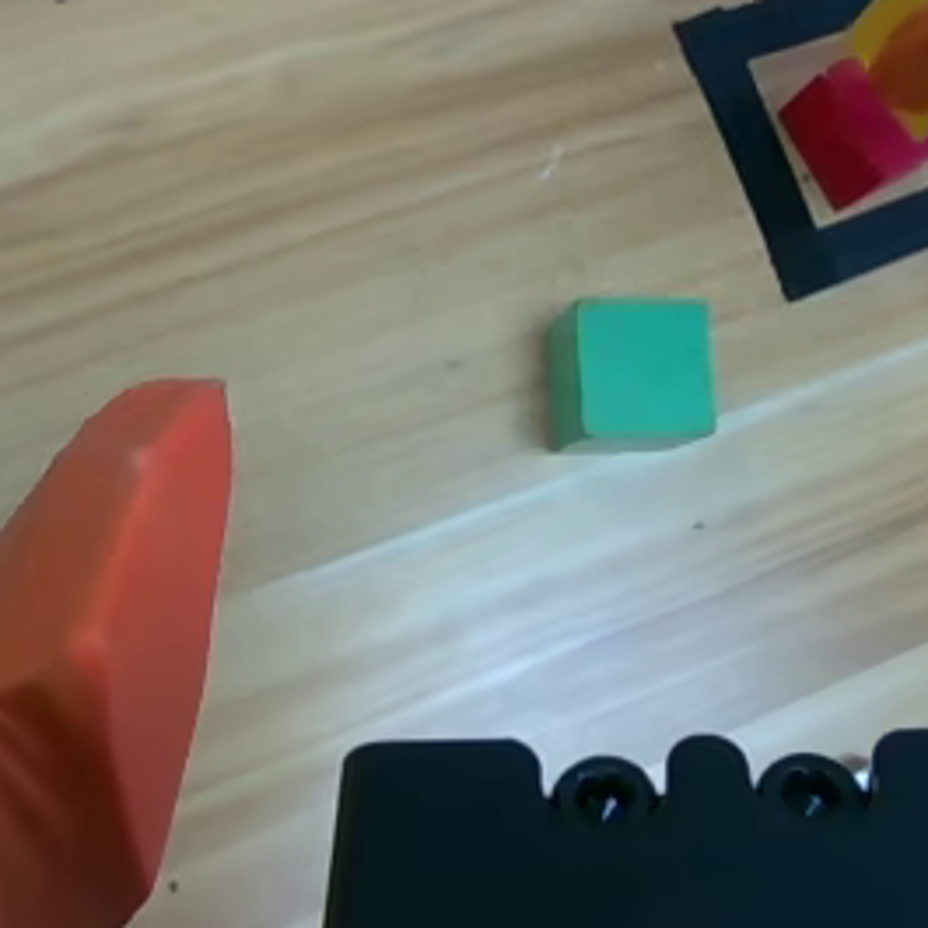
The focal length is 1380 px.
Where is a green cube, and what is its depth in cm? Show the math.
Location: (628, 358)
Opposite edges: (548, 379), (712, 368)
Apparent size = √((712 - 548)² + (379 - 368)²) = 164 px
Physical size ≈ 5.0 cm
Depth = focal length × physical size / apparent size = 1380 × 5.0 / 164 = 42.1 cm
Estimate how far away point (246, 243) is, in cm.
42.5
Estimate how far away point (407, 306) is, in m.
0.43
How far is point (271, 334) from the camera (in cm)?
42.1
